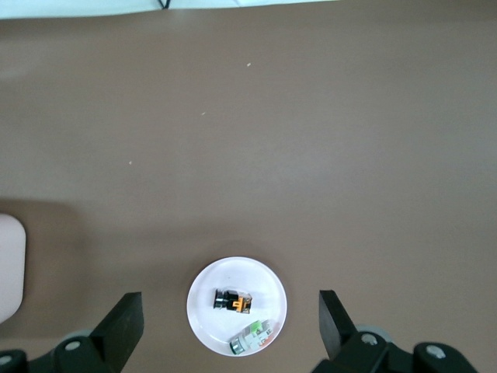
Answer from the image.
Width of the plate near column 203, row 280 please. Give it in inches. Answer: Around 7.3 inches
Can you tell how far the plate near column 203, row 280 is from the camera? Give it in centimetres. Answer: Around 56.3 centimetres
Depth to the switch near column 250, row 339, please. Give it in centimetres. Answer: Around 53.5 centimetres
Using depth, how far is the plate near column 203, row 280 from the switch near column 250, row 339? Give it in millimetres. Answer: Around 134 millimetres
